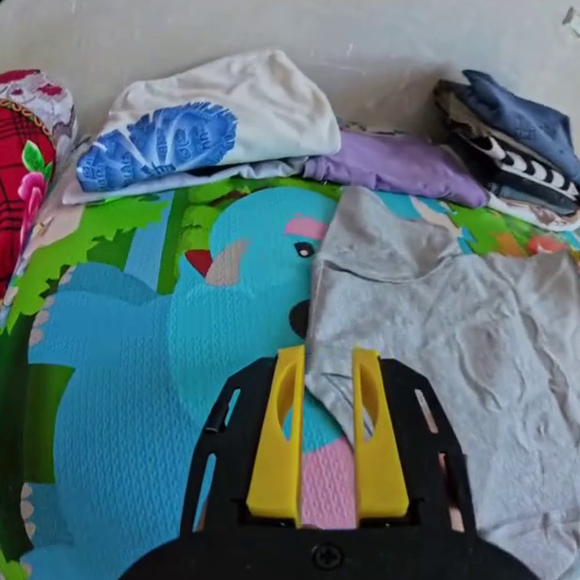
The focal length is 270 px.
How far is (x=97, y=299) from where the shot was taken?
339 millimetres

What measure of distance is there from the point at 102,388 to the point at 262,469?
0.990 ft

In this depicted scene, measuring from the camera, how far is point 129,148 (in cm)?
40.6

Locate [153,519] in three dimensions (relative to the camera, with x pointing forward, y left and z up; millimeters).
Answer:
(185, 151, -215)

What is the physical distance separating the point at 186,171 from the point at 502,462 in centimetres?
72.4

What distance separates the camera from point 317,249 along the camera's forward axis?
1.420 ft

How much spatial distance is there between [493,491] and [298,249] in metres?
0.45

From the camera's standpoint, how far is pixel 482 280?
422 millimetres

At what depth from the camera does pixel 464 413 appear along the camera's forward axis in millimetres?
265

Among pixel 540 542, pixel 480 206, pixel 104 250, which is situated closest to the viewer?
pixel 540 542

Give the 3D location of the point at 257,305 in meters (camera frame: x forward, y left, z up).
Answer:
(0.355, 0.043, -0.020)

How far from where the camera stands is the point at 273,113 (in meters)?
0.48

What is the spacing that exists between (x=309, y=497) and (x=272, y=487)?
21.9cm

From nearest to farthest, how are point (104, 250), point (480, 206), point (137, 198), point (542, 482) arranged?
point (542, 482) < point (104, 250) < point (137, 198) < point (480, 206)

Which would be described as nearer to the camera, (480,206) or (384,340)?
(384,340)

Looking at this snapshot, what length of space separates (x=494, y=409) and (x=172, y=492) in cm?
41.2

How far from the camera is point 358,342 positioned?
0.32m

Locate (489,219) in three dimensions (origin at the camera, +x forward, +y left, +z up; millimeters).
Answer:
(611, -540, 227)

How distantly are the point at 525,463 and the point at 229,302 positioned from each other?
1.556 feet

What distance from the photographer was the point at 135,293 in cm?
35.2

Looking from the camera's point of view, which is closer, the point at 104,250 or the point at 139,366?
the point at 139,366

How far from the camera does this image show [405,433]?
0.221ft

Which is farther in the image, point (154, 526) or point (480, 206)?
point (480, 206)
